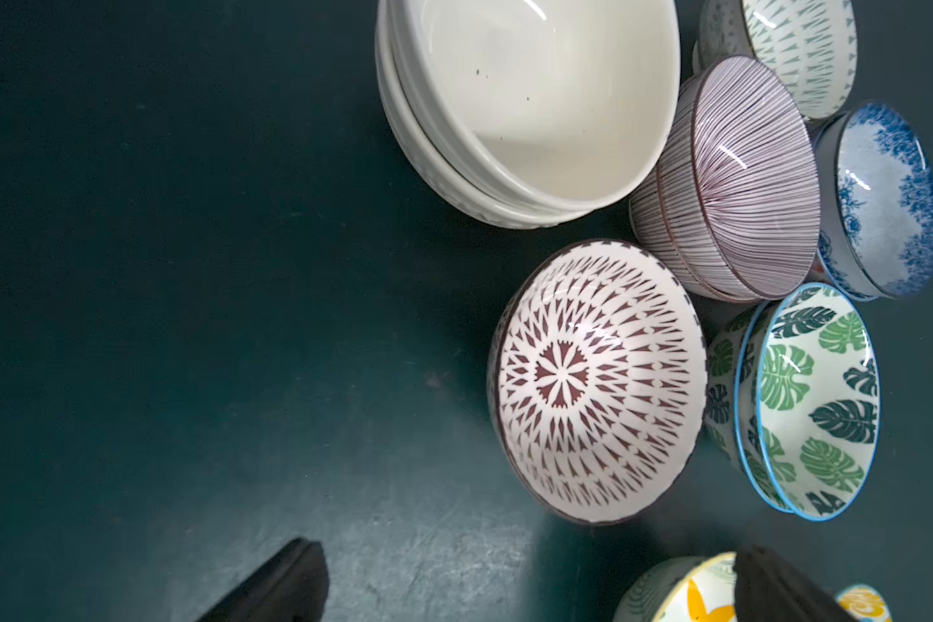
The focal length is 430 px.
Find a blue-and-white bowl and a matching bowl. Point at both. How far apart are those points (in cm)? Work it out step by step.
Blue-and-white bowl: pixel (876, 179), depth ≈ 29.0 cm
Matching bowl: pixel (777, 8), depth ≈ 27.3 cm
Offset in the image plane ≈ 12.3 cm
Depth offset = 29.0 - 27.3 = 1.7 cm
Total distance = √(offset in the image plane² + depth offset²) = √(12.3² + 1.7²) = 12.4 cm
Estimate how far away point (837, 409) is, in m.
0.27
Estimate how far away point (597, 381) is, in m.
0.22
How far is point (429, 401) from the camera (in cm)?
20.1
